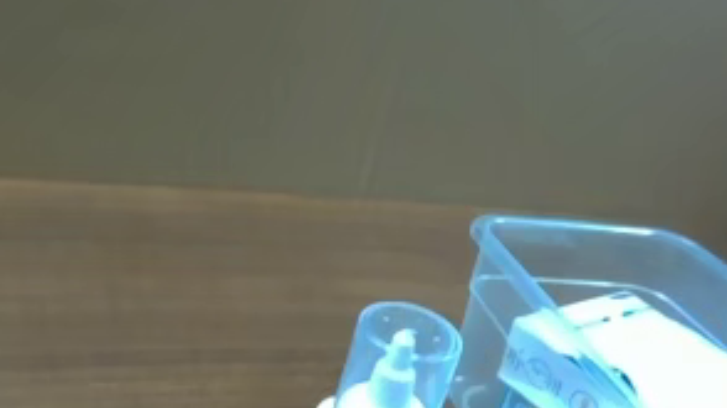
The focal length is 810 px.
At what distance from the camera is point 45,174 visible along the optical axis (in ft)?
1.869

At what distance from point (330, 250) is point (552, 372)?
237 mm

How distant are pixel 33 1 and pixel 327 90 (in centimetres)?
21.5

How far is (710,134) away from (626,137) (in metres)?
0.079

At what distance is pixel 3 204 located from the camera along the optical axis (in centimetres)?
52.9

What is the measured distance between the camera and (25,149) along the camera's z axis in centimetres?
55.6

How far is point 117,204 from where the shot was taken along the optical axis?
567mm

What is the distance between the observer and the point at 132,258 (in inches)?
19.72

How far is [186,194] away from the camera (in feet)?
1.986

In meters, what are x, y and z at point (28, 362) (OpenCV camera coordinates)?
(-0.170, 0.080, 0.384)

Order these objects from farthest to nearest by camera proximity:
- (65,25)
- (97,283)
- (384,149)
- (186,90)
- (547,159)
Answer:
(547,159) → (384,149) → (186,90) → (65,25) → (97,283)

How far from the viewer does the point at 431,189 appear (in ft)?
2.208

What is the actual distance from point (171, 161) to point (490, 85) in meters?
0.250

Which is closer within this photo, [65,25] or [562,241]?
[562,241]

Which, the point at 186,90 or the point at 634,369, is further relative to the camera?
the point at 186,90

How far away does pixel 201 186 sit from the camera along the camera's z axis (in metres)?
0.611

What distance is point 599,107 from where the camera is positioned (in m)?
0.682

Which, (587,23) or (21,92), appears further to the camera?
(587,23)

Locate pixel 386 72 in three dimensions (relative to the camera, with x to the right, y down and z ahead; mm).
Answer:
(15, -96, 613)

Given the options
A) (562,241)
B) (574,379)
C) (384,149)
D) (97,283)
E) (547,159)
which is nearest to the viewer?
(574,379)

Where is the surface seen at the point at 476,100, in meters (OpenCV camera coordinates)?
(0.083, -0.079, 0.646)

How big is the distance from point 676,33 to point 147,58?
0.406 m

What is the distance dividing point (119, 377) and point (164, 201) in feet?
0.714
